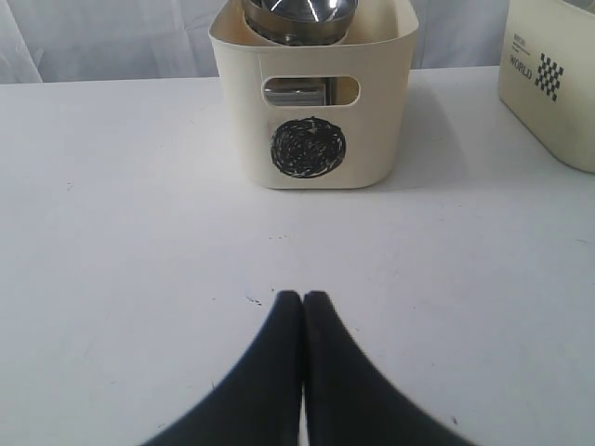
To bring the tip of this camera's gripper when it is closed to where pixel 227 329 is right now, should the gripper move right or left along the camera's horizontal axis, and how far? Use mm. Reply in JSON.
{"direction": "left", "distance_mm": 48}

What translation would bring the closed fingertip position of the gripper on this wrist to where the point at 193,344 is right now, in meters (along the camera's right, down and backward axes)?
(-0.068, 0.061, -0.180)

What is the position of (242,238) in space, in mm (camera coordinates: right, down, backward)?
(-46, 30, -389)

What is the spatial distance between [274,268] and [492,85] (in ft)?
1.464

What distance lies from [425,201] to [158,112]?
1.218ft

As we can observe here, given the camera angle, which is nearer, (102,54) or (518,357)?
(518,357)

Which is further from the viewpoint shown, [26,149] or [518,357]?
[26,149]

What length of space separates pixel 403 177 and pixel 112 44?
53.8 cm

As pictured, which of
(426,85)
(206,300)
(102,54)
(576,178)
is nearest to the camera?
(206,300)

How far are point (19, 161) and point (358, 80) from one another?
39.0cm

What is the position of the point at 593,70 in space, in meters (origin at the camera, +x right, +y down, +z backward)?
(0.250, -0.111, -0.389)

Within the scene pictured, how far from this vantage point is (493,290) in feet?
1.084

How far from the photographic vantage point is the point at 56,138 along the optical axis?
55.6 cm

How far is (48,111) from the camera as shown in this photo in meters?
0.623

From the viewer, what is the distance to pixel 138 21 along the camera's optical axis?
28.24 inches

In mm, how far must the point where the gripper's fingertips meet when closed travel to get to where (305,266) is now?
238

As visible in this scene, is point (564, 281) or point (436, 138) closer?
point (564, 281)

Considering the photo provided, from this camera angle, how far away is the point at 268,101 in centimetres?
38.2

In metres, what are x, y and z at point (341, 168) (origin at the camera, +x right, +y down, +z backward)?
(0.042, -0.031, -0.423)

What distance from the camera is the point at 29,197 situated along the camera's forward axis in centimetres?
45.2

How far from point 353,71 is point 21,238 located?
31.4 centimetres

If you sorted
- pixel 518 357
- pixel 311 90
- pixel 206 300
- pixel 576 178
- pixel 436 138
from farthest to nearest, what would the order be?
pixel 436 138 → pixel 576 178 → pixel 311 90 → pixel 206 300 → pixel 518 357

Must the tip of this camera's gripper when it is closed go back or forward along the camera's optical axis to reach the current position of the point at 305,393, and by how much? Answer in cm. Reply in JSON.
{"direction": "back", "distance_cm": 2.2}

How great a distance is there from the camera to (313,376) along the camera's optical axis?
0.082m

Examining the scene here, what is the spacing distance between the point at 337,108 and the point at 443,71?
369 millimetres

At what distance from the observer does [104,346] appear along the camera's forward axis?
302mm

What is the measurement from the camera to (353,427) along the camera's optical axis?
6.3 cm
